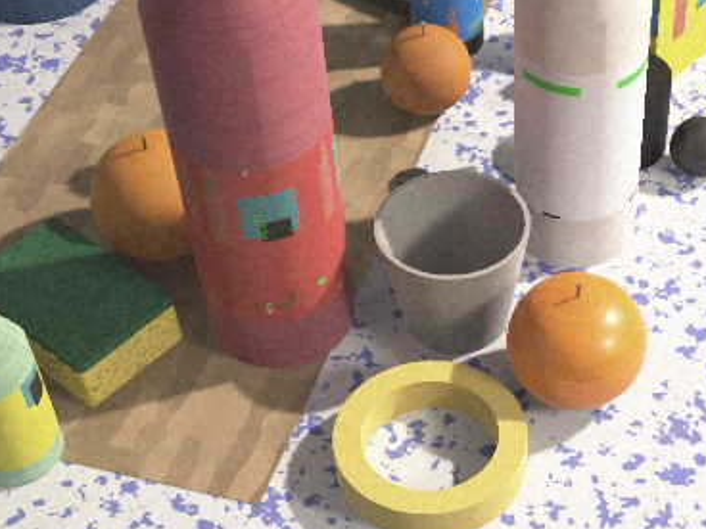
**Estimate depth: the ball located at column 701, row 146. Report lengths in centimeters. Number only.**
95.3

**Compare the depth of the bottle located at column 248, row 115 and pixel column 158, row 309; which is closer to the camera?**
bottle located at column 248, row 115

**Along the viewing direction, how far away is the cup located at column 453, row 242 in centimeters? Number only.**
91.4

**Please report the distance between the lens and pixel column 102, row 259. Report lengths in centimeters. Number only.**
91.8

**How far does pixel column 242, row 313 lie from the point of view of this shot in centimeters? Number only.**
86.4

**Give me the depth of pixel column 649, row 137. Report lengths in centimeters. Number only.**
97.2

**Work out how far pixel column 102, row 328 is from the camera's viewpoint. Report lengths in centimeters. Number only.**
87.8

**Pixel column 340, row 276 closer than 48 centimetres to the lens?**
no

